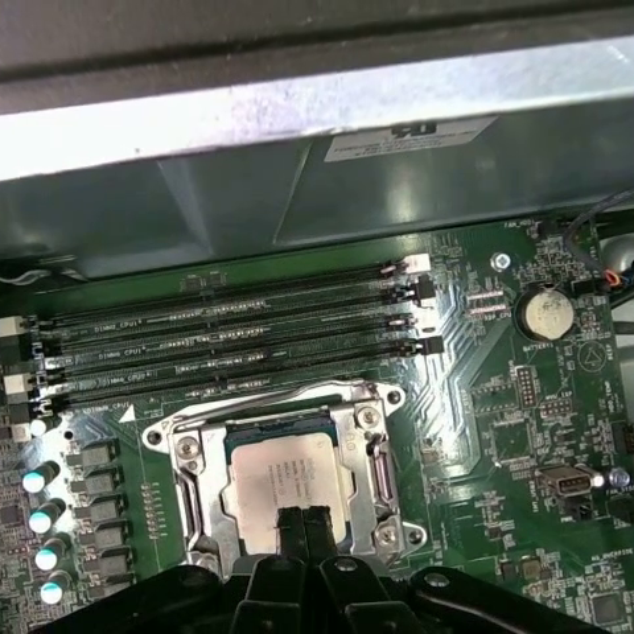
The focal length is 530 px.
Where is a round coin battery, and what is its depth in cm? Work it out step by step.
Position in the image: (544, 313)
Endpoints: (517, 314), (575, 314)
Span in pixels = 575 - 517 = 58 px
Real span ≈ 2.3 cm
Depth = focal length · real span / span in pixels = 530 · 2.3 / 58 = 21.0 cm
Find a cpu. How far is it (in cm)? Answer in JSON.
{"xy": [274, 482], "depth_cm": 19.7}
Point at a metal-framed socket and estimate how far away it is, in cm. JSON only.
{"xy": [379, 482], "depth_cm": 20.2}
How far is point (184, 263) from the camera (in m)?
0.20
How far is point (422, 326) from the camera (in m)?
0.20
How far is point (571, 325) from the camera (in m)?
0.21
